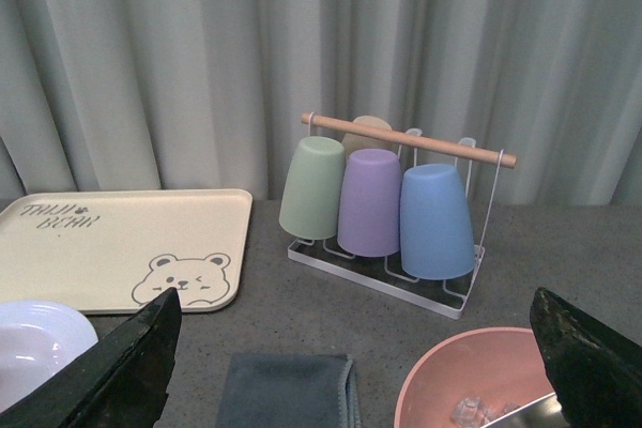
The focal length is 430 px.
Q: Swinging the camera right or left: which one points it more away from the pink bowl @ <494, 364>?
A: Left
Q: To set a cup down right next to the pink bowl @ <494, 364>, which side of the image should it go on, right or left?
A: Right
